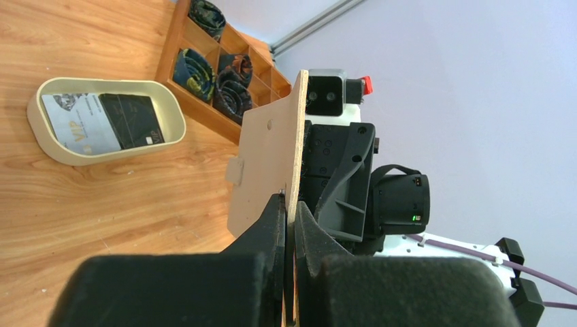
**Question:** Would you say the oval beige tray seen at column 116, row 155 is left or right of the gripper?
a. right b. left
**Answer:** b

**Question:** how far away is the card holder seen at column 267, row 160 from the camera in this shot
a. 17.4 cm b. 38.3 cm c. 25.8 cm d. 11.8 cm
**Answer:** a

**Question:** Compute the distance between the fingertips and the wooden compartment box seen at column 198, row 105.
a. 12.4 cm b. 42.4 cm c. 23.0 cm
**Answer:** b

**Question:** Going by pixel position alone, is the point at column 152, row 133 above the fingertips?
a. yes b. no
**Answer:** a

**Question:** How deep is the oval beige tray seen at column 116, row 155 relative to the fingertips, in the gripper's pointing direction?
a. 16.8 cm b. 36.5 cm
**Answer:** a

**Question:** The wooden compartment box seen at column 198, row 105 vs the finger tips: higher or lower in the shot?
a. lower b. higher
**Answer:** b

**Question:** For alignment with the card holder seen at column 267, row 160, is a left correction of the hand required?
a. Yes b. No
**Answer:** a

